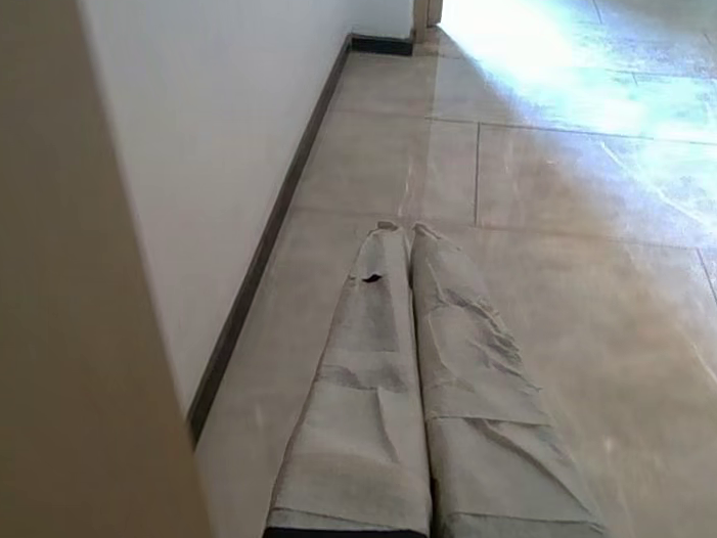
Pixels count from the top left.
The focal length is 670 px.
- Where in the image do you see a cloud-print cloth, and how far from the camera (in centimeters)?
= Cloud-print cloth not visible
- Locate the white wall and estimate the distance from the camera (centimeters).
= (220, 87), 87.0 centimetres
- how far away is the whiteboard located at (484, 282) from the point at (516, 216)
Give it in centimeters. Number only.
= No whiteboard visible
